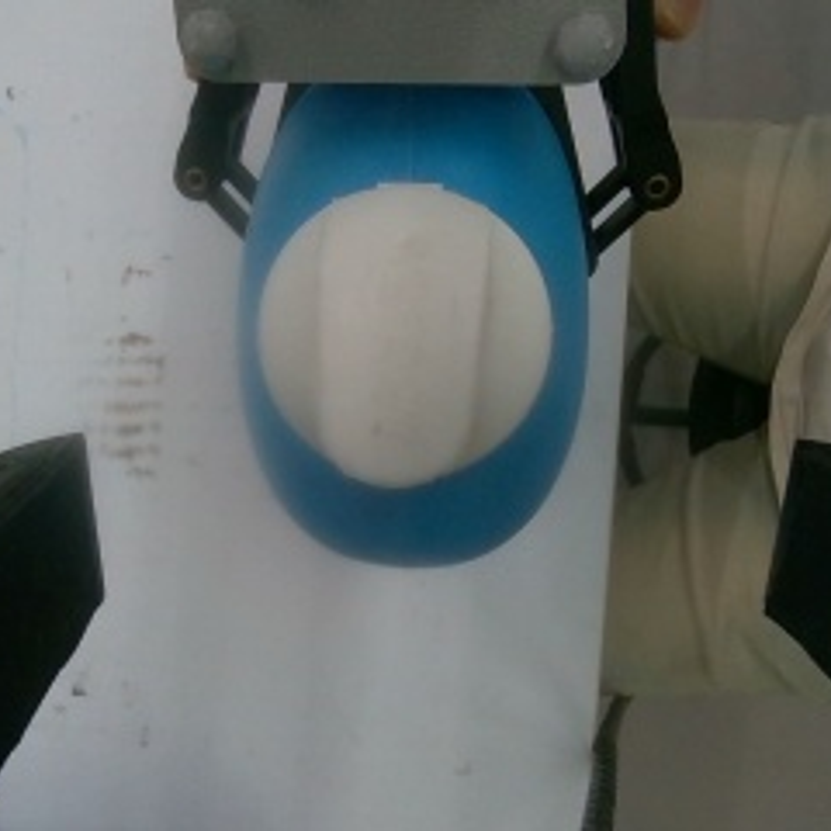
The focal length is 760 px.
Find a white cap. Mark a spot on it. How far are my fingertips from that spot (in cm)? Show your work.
Where the fingertips would meet: at (421, 465), depth ≈ 11.4 cm
White cap: at (403, 337), depth ≈ 9.1 cm
Forward = object depth - fingertip depth = 9.1 - 11.4 = -2.3 cm
Right of the fingertips ≈ -0.4 cm
Down from the fingertips ≈ -1.7 cm
Total distance = sqrt(forward^2 + right^2 + down^2) = sqrt((-2.3)^2 + (-0.4)^2 + (-1.7)^2) = 2.9 cm
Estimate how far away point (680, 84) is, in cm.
100.8
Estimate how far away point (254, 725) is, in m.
0.369
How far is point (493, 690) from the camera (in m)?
0.364
